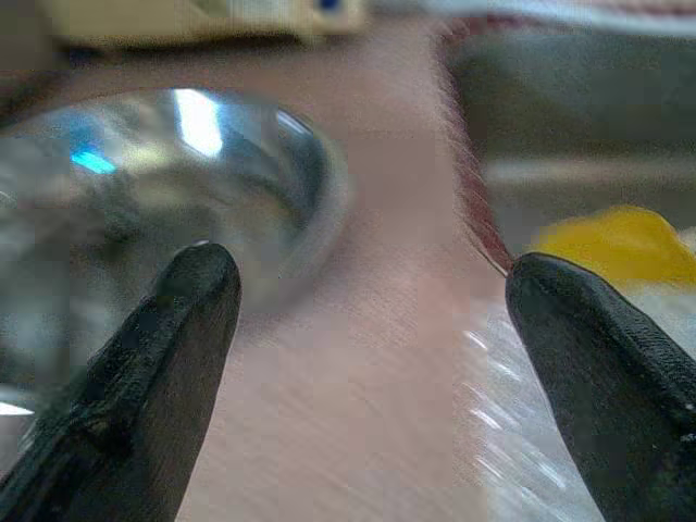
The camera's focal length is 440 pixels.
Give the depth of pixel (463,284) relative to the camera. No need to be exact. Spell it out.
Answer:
seventeen centimetres
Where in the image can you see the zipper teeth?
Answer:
not visible
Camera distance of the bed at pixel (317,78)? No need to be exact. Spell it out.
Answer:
bed not visible
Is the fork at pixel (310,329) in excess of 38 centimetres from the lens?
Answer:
not found
